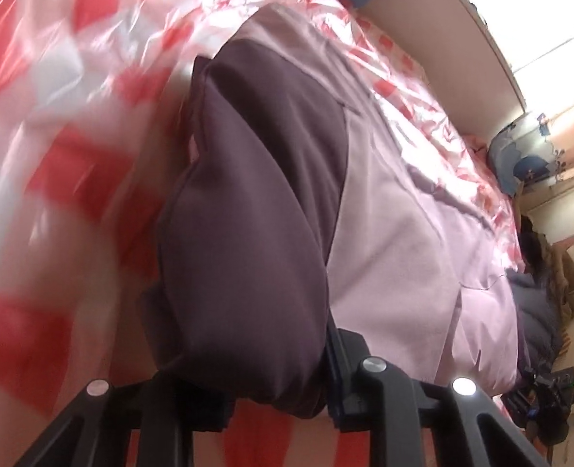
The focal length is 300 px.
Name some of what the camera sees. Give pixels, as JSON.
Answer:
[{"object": "padded jacket", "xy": [401, 252]}, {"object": "red-and-white checked cover", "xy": [13, 164]}]

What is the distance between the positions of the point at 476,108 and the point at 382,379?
1496 millimetres

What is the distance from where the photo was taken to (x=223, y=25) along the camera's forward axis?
365 millimetres

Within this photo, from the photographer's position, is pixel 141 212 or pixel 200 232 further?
pixel 141 212

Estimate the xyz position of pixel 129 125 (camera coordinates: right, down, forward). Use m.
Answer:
(-0.109, -0.075, 0.179)

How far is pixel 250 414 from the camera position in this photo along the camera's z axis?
17.5 cm

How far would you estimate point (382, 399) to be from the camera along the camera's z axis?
6.5 centimetres

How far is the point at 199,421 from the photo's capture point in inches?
2.60

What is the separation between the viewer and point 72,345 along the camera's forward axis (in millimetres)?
119

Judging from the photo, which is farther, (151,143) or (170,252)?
(151,143)

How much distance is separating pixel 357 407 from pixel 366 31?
3.464 feet

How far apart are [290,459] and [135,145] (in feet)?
0.830

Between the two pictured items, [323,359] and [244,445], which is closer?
[323,359]

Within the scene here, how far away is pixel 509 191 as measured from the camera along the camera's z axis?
3.973 feet

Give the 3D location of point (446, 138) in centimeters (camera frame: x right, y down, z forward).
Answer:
(54.2, -32.2, 88.1)

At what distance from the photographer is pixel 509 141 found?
108.7cm

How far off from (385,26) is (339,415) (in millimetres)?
1236

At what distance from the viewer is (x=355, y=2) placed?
78.6 centimetres
